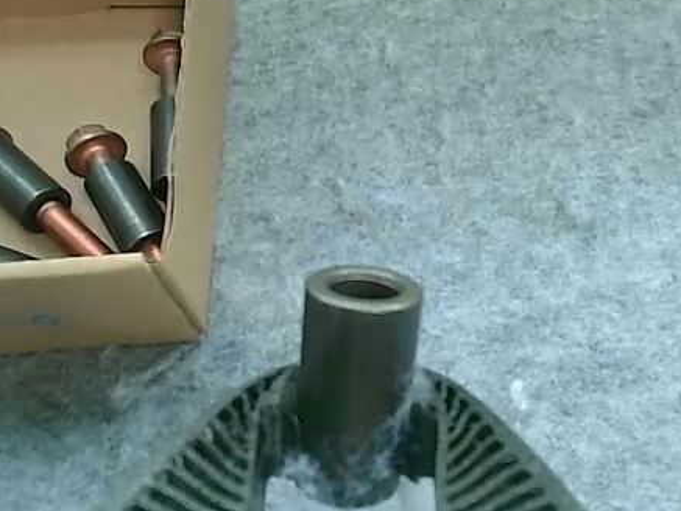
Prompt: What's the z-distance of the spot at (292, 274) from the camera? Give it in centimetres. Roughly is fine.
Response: 23 centimetres

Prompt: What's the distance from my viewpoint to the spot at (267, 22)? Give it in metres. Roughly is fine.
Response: 0.29 metres

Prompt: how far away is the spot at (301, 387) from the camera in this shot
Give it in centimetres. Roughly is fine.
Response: 12 centimetres

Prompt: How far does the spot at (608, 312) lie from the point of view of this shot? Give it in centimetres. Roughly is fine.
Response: 21 centimetres

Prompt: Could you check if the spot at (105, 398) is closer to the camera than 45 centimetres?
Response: yes

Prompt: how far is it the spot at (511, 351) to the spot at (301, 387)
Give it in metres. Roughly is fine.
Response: 0.11 metres

